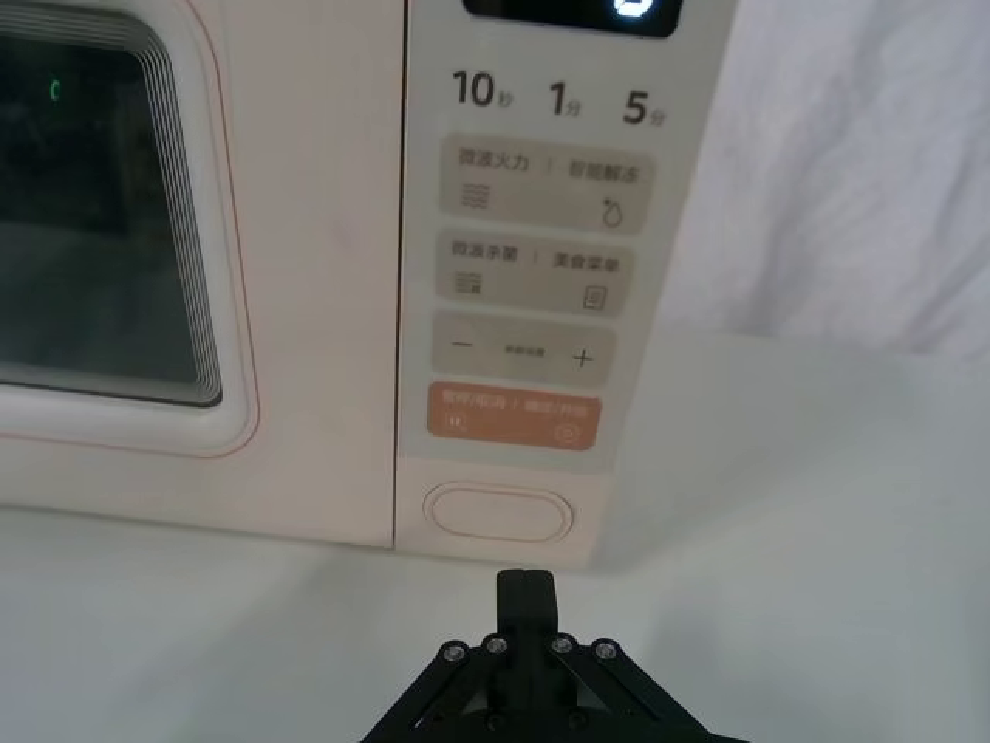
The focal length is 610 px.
Q1. How far off is the button from whoever took this picture?
A1. about 23.1 centimeters

Q2. Length of the button?
A2. about 5.6 centimeters

